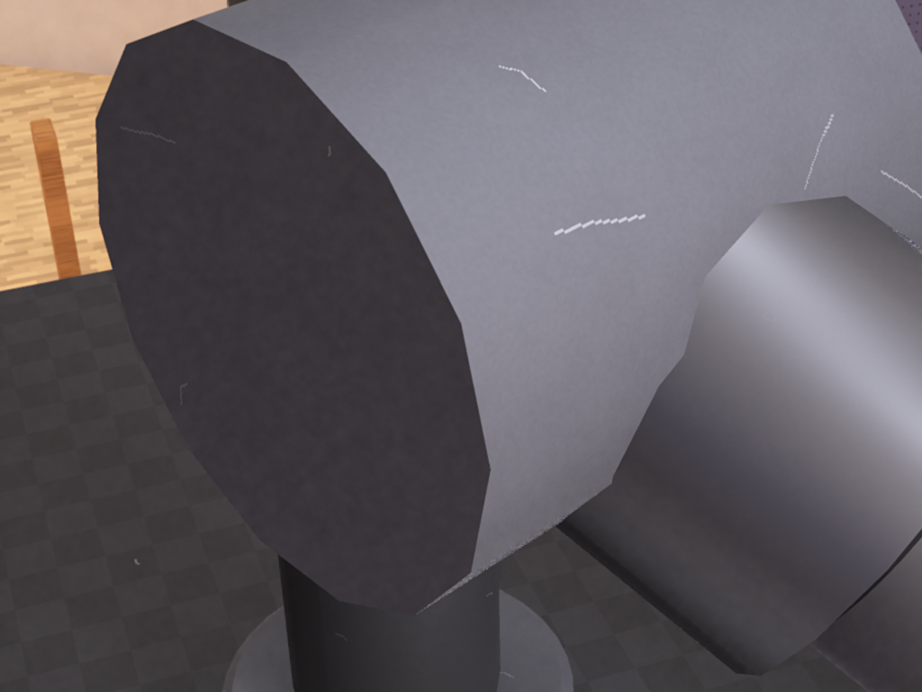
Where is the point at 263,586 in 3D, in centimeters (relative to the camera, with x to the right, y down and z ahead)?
(-7.5, 9.1, 63.4)

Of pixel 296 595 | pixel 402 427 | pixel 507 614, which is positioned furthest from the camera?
pixel 507 614

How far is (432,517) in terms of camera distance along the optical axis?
0.217 meters

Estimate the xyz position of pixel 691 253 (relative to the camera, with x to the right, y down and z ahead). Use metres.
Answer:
(0.030, -0.012, 0.219)

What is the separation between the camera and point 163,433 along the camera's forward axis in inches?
28.21

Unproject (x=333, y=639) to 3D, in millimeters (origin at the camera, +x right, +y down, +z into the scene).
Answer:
(-38, 87, 493)

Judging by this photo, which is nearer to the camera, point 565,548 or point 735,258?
point 735,258

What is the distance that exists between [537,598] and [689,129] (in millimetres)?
423

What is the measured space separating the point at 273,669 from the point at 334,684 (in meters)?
0.050

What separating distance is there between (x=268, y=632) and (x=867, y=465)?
1.216 feet

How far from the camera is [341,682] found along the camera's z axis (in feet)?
1.648

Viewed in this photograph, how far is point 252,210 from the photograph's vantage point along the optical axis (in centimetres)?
22.0

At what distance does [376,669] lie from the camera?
0.494 m

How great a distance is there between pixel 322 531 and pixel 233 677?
319 millimetres

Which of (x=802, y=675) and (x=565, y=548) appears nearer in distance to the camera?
(x=802, y=675)

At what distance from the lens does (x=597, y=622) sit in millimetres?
612

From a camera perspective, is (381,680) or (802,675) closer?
(381,680)

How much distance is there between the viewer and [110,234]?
256 millimetres

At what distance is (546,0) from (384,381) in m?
0.055

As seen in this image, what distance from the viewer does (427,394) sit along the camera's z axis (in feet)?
0.676

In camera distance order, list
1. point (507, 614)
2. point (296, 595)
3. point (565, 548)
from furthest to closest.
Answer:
point (565, 548)
point (507, 614)
point (296, 595)

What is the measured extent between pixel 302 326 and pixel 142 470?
489mm

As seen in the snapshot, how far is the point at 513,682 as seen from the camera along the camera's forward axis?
21.24 inches
